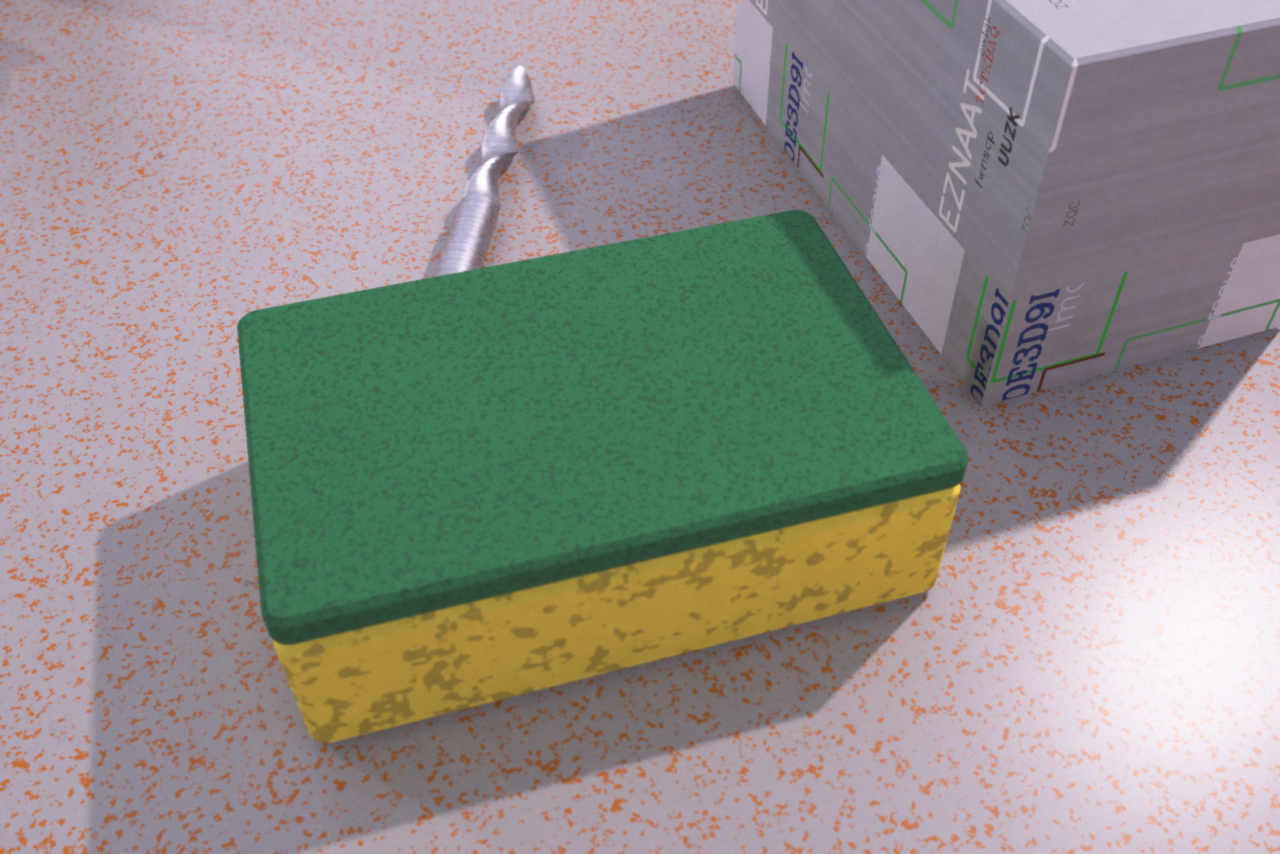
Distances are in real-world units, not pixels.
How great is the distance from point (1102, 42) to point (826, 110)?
0.291 ft

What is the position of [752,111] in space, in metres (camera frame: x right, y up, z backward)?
(0.029, 0.081, -0.311)

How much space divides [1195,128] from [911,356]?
0.07 meters

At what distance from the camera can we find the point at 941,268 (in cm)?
23.6

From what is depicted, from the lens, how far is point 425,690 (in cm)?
18.2

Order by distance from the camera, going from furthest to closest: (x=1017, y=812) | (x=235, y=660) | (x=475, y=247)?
(x=475, y=247), (x=235, y=660), (x=1017, y=812)

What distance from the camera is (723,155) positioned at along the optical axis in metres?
0.30

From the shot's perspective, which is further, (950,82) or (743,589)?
(950,82)

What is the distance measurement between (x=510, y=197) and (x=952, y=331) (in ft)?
0.36

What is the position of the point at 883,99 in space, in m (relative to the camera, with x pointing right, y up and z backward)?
(0.049, 0.066, -0.242)

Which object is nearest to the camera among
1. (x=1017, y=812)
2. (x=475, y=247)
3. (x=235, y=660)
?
(x=1017, y=812)

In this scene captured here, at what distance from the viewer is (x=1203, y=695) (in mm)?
190

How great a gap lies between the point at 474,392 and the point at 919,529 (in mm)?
73

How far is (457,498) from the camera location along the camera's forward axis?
0.18 metres

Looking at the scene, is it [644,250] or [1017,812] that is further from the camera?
[644,250]

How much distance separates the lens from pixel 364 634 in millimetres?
169

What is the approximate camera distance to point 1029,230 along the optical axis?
0.671ft

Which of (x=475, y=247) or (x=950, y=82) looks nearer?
(x=950, y=82)

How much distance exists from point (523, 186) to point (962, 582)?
14.4cm

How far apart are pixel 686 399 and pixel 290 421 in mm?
62

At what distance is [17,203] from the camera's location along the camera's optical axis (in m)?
0.29

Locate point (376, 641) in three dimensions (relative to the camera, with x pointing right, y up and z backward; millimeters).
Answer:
(-37, -30, -170)

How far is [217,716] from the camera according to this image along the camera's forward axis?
190 millimetres
